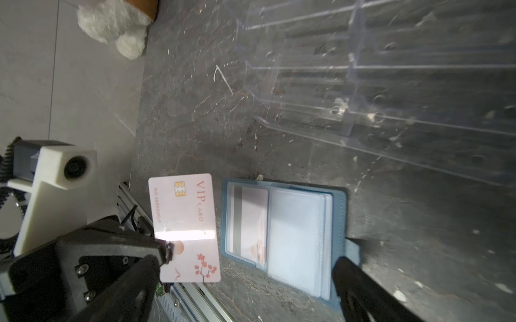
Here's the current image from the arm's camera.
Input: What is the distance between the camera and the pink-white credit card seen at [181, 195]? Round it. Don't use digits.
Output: Fifteen centimetres.
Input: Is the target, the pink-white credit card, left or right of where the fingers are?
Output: Left.
